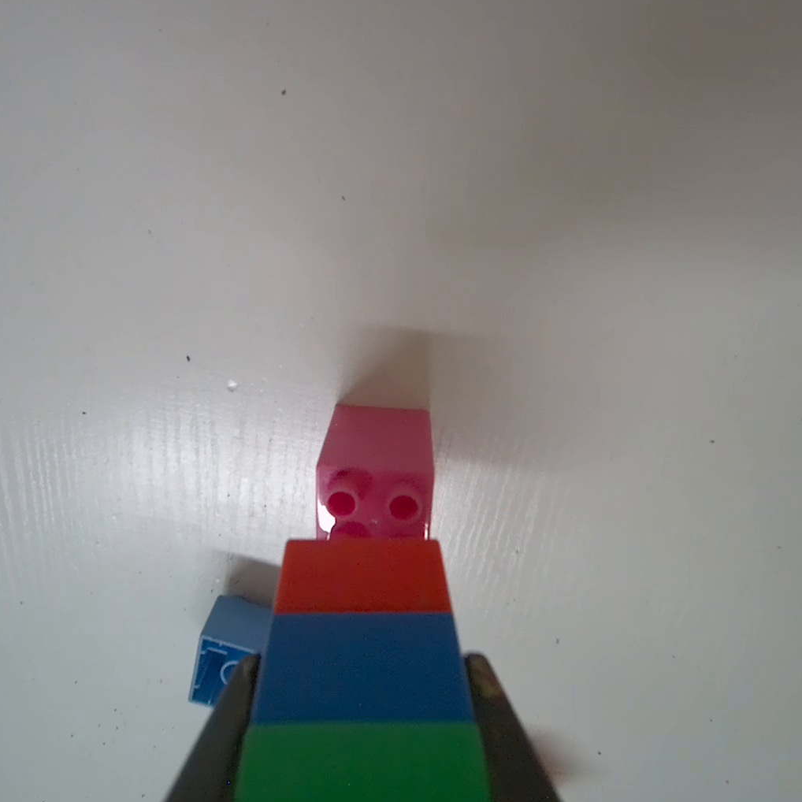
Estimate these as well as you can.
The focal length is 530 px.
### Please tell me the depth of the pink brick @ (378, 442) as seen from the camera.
Approximately 0.150 metres

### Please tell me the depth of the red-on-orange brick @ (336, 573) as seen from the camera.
Approximately 0.098 metres

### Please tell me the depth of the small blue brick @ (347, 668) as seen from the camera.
Approximately 0.082 metres

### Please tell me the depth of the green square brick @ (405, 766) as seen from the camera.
Approximately 0.070 metres

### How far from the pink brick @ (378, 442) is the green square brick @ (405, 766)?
Approximately 0.087 metres

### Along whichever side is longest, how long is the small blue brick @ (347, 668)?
Approximately 0.031 metres

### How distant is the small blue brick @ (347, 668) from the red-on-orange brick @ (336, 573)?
Approximately 0.018 metres

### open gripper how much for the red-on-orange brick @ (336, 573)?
Approximately 0.014 metres

